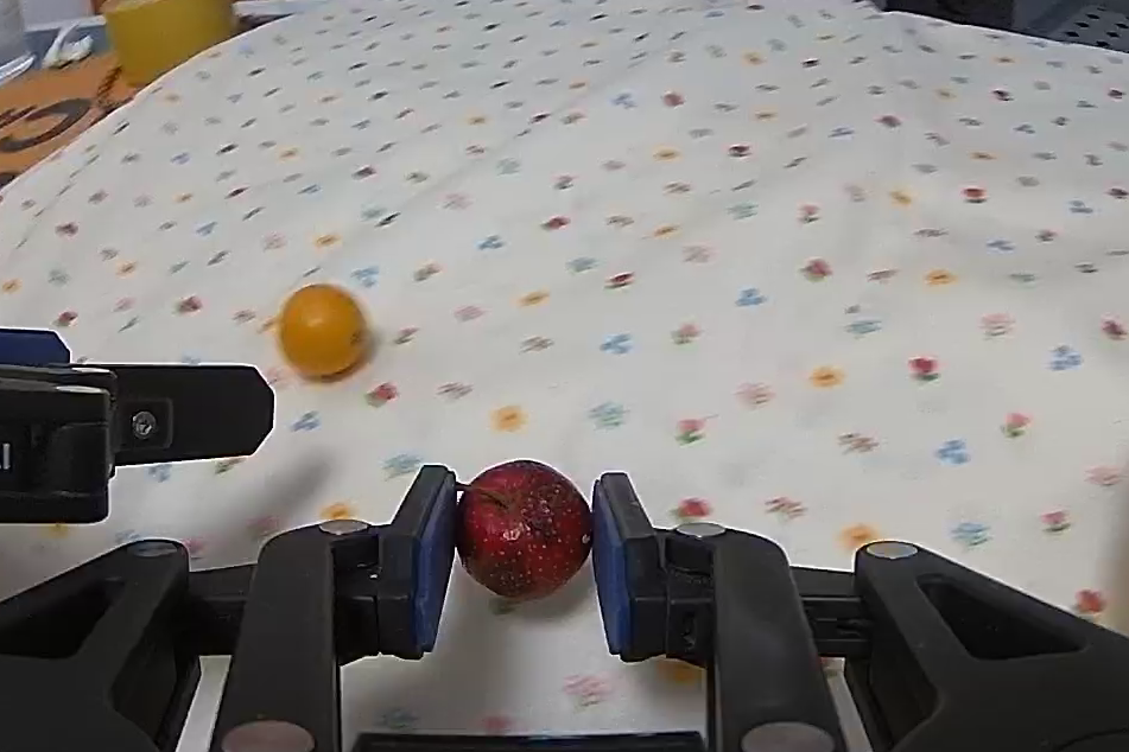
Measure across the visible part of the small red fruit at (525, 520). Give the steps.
Real size ≈ 2.2 cm
Edges: (525, 460), (525, 600)
Size in the image = 600 − 460 = 140 px
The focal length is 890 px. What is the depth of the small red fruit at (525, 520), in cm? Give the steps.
Distance = focal length × real size / size in the image = 890 × 2.2 / 140 = 14.0 cm
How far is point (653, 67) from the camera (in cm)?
35.5
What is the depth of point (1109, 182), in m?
0.262
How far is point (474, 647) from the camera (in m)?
0.168
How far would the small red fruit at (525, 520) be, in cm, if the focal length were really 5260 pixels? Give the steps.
Distance = focal length × real size / size in the image = 5260 × 2.2 / 140 = 82.7 cm
